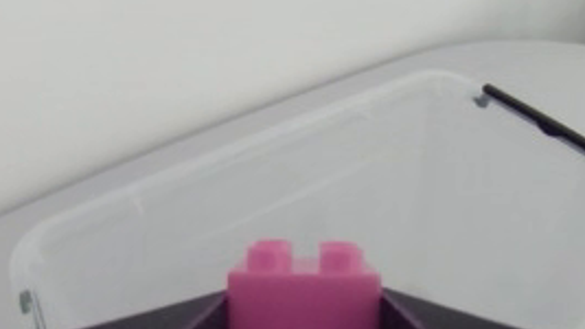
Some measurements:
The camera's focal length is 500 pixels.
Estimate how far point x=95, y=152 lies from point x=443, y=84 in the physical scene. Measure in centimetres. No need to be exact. 40cm.
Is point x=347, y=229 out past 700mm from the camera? No.
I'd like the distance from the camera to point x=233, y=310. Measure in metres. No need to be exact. 0.10m.
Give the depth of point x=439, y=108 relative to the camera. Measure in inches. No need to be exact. 12in.
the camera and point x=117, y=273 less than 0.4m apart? Yes.
